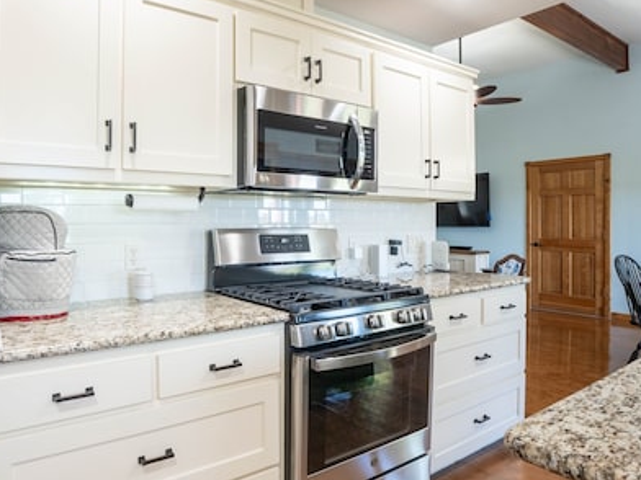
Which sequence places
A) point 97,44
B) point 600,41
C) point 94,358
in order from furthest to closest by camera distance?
point 600,41 > point 97,44 > point 94,358

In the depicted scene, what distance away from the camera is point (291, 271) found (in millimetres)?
2405

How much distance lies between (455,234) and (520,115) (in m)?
1.95

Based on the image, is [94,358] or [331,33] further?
[331,33]

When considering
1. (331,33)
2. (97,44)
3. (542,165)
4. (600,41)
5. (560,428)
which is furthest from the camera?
(542,165)

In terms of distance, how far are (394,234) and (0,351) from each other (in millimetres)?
2427

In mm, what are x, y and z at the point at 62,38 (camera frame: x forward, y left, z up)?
(1494, 882, 693)

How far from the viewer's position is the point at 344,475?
1.85 m

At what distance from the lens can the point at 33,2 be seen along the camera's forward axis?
4.69 ft

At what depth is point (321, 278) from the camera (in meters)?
2.54

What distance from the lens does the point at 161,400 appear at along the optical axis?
1.40m

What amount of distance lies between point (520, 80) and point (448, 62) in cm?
457

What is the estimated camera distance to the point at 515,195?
719 centimetres

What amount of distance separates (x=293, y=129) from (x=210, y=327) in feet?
3.32

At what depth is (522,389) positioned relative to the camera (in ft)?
9.94

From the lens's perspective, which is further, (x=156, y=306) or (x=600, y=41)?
(x=600, y=41)

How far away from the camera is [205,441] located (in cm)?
152

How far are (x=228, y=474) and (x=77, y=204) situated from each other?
3.79ft

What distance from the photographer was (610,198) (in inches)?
249

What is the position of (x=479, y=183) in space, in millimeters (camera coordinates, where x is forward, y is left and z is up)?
(7369, -2233, 827)

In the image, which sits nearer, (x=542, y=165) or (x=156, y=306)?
(x=156, y=306)

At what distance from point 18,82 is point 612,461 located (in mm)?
1734

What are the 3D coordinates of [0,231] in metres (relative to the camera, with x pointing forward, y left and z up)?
(1.44, 1.07, 0.03)
